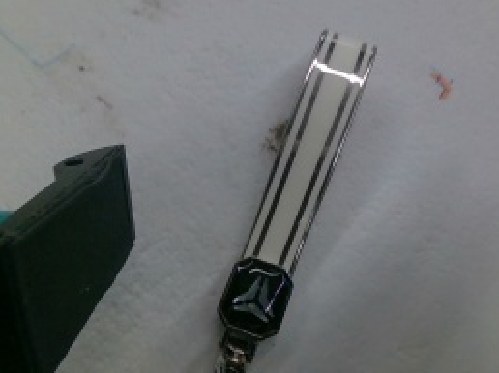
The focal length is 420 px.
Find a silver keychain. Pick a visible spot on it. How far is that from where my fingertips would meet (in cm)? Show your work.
Where the fingertips would meet: pixel (320, 169), depth ≈ 11.4 cm
Silver keychain: pixel (260, 283), depth ≈ 10.9 cm
Ahead = object depth - fingertip depth = 10.9 - 11.4 = -0.5 cm
Right of the fingertips ≈ -1.6 cm
Down from the fingertips ≈ 2.9 cm
Total distance = sqrt(ahead^2 + right^2 + down^2) = sqrt((-0.5)^2 + (-1.6)^2 + 2.9^2) = 3.3 cm
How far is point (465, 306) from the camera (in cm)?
12.0
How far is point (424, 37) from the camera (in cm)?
16.0
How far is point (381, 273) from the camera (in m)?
0.122
